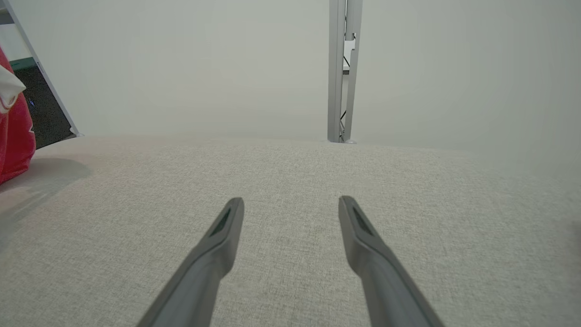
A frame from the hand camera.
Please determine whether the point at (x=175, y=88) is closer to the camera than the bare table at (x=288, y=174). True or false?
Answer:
False.
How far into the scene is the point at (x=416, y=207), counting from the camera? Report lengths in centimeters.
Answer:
23.1
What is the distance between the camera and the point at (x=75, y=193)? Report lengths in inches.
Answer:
11.3
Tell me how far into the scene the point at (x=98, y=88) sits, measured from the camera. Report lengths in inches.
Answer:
30.9
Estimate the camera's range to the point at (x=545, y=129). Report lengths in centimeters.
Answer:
54.4
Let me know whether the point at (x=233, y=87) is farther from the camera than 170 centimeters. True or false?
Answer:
False.
